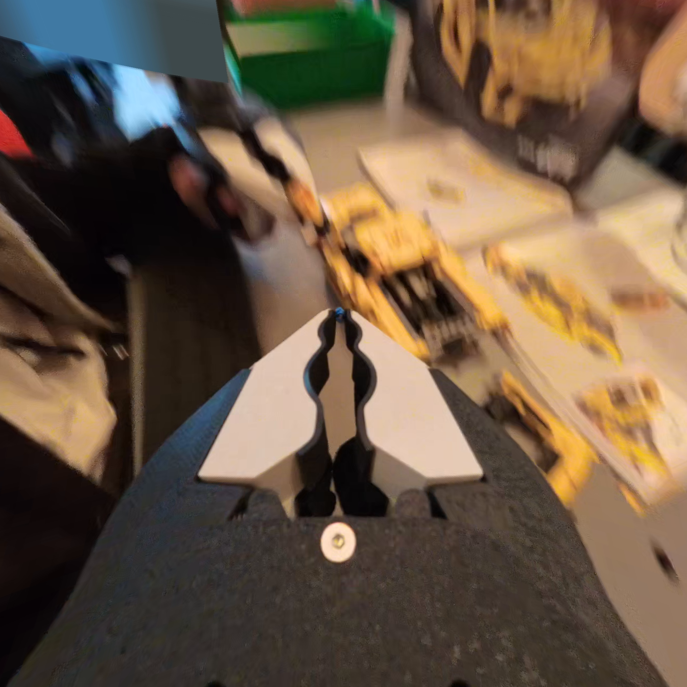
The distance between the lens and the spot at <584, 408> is 25.8 cm.
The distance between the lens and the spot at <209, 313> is 28.9 cm.
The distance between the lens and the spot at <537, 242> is 34.3 cm.
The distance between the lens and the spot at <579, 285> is 31.9 cm.
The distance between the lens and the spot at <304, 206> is 19.0 cm.
